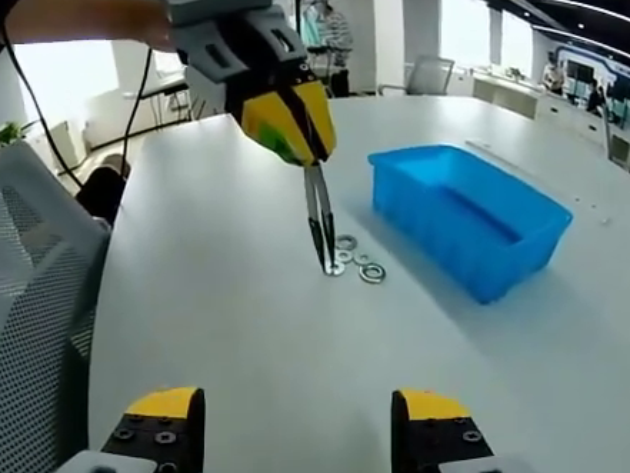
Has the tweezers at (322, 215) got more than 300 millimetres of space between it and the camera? No
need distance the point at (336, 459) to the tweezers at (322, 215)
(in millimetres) 138
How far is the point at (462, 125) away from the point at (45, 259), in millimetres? 754
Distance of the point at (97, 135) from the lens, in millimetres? 3422
